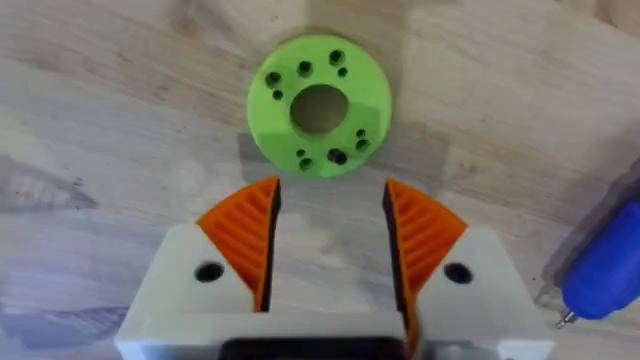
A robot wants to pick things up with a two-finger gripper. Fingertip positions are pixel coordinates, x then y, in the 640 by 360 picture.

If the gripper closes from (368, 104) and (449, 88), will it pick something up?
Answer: No

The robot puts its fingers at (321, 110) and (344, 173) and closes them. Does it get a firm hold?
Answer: Yes

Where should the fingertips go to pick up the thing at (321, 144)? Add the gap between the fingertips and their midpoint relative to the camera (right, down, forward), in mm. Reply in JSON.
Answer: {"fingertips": [[320, 106], [402, 85]], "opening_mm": 55, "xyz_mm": [24, -51, 238]}

